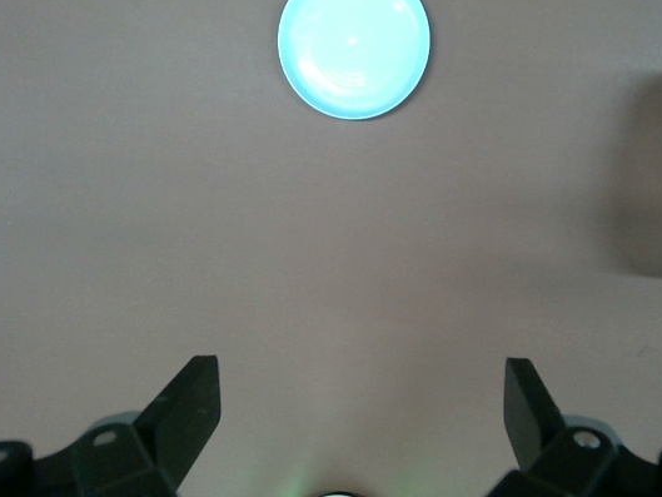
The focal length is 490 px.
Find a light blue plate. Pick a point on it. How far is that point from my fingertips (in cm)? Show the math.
Where the fingertips would meet: pixel (361, 385), depth ~ 16.4 cm
Light blue plate: pixel (354, 41), depth ~ 59.3 cm
Forward = object depth - fingertip depth = 59.3 - 16.4 = 42.9 cm
Right of the fingertips ~ -3.5 cm
Down from the fingertips ~ -25.8 cm
Distance = sqrt(forward**2 + right**2 + down**2) = sqrt(42.9**2 + (-3.5)**2 + (-25.8)**2) = 50.2 cm
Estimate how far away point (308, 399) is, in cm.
68.2
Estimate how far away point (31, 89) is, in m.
0.64
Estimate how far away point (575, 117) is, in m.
0.60
